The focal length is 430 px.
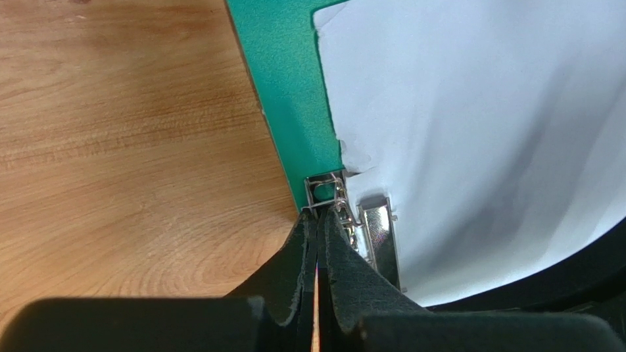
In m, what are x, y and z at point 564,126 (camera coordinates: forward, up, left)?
(0.153, 0.018, -0.092)

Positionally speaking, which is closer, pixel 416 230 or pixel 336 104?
pixel 336 104

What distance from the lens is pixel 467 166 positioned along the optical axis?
0.154 meters

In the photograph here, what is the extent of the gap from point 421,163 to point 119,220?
0.100 meters

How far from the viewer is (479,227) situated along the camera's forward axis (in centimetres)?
17.6

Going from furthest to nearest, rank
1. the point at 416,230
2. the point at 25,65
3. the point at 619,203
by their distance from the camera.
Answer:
the point at 619,203 → the point at 416,230 → the point at 25,65

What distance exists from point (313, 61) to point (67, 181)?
7.6cm

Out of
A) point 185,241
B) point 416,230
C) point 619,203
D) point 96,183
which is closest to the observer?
point 96,183

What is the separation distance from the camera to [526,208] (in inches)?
6.94

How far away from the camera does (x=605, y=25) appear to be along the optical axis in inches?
5.14

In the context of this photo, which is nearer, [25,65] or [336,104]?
[25,65]

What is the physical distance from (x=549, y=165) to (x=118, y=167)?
0.502 ft

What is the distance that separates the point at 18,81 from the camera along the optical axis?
0.100 meters

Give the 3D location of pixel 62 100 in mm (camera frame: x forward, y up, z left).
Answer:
(105, 19, 62)

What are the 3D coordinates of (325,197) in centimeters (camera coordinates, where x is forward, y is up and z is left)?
(14.6, -0.7, -0.4)

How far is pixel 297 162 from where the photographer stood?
136mm

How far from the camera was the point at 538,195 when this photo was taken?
173 mm

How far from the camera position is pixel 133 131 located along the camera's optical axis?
0.115 meters

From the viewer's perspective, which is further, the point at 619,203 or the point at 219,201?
the point at 619,203

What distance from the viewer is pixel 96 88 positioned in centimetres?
10.6

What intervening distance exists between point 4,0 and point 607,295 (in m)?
0.172

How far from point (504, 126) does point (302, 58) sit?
0.255 ft

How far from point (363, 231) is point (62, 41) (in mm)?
112
